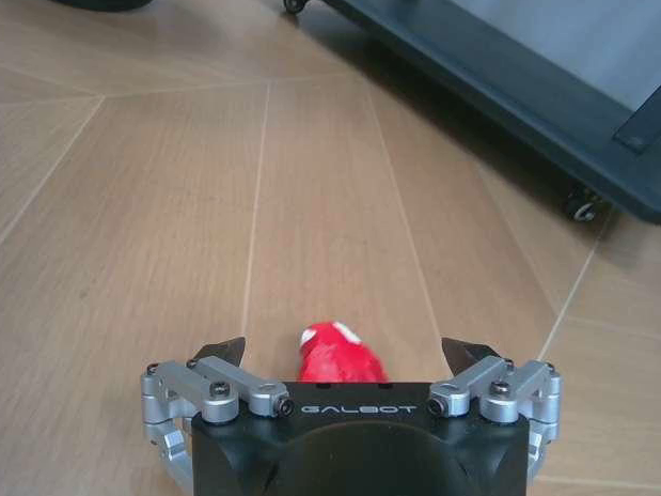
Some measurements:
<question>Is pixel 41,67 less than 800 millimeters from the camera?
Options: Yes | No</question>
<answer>Yes</answer>
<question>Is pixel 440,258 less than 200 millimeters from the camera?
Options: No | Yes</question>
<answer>No</answer>
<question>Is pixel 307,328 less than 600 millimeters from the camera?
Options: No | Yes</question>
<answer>Yes</answer>
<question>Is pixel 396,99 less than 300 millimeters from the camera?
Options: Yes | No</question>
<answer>No</answer>
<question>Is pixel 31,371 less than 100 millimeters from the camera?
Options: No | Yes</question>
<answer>No</answer>
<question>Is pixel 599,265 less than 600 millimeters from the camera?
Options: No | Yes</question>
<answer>Yes</answer>
